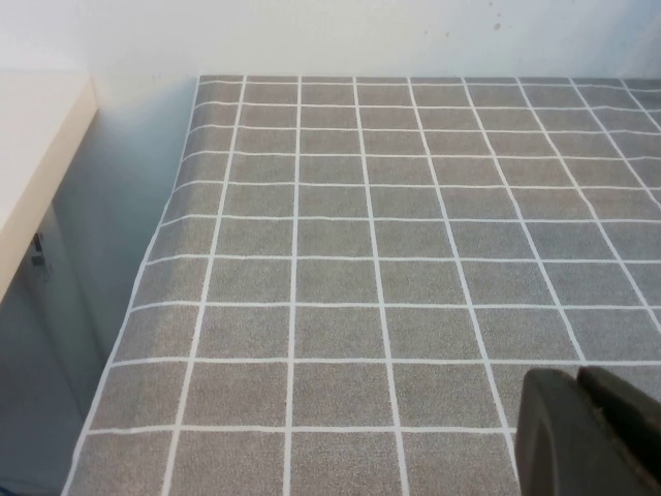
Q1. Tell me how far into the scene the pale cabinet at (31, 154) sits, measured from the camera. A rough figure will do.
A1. 18 inches

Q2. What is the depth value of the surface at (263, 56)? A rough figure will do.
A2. 22 inches

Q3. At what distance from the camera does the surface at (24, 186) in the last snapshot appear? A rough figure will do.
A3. 17 inches

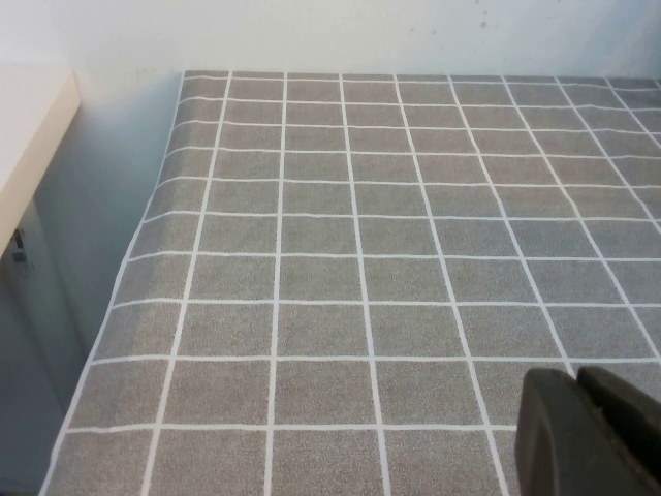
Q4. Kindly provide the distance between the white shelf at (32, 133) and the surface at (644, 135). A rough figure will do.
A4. 19 inches

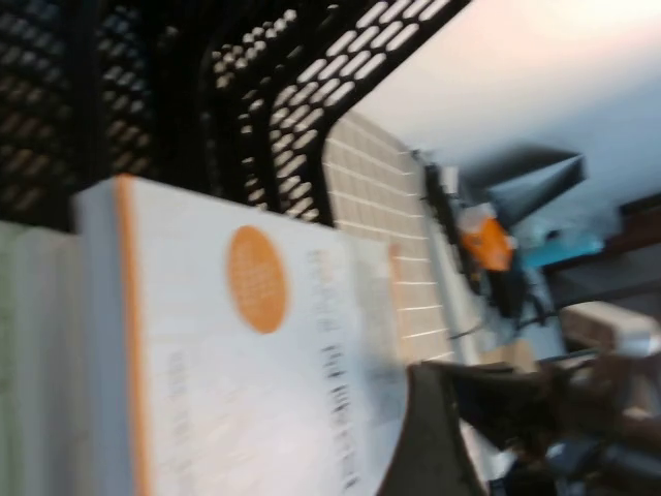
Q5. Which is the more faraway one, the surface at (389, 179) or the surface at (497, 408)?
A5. the surface at (389, 179)

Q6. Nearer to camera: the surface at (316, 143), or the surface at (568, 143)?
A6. the surface at (316, 143)

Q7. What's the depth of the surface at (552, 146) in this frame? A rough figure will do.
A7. 49 inches

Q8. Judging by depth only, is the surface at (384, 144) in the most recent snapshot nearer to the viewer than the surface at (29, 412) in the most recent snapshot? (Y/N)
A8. N

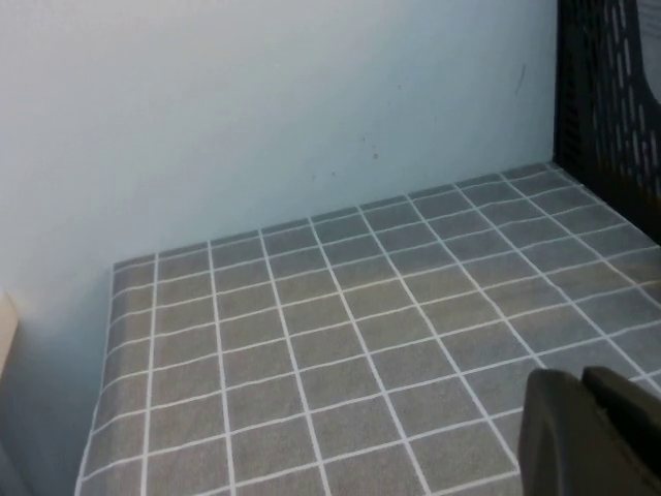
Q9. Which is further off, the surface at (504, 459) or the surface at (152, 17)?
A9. the surface at (152, 17)

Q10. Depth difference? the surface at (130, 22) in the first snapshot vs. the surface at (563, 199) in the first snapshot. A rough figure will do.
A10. 4 inches

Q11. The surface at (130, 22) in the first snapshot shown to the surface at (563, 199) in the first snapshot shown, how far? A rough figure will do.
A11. 15 inches

